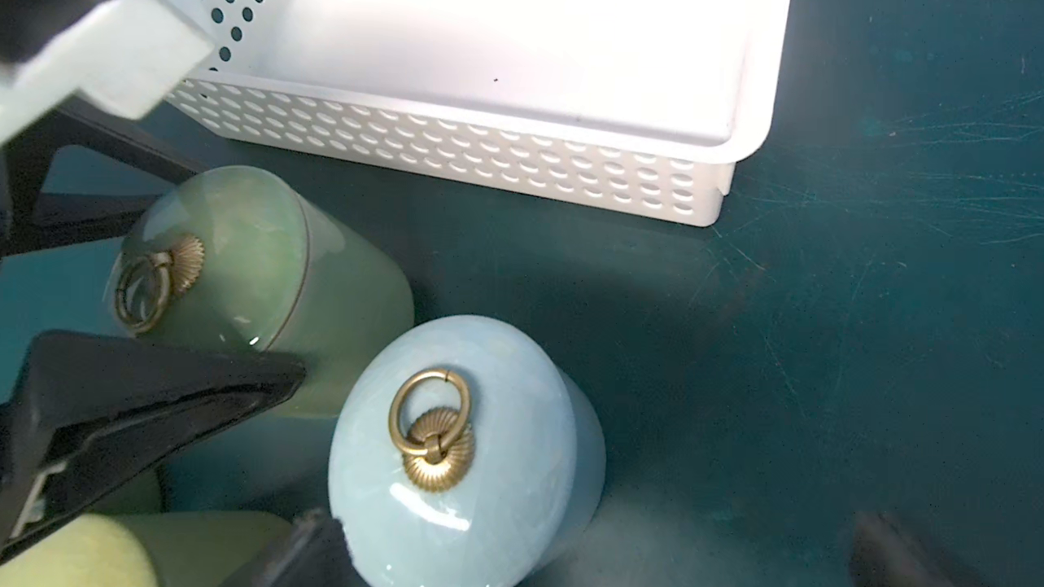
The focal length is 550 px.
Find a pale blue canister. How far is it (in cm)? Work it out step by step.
Location: (468, 465)
Edge pixels: (368, 368), (544, 564)
Size in pixels = √((544 - 368)² + (564 - 368)²) = 263 px
Actual size ≈ 8.3 cm
Depth = focal length × actual size / size in pixels = 550 × 8.3 / 263 = 17.4 cm
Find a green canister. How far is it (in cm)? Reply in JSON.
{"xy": [264, 263], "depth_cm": 19.2}
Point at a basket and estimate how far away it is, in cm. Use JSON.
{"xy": [452, 153], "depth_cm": 27.3}
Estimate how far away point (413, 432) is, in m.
0.167
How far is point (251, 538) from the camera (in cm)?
22.6
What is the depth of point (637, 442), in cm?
24.9
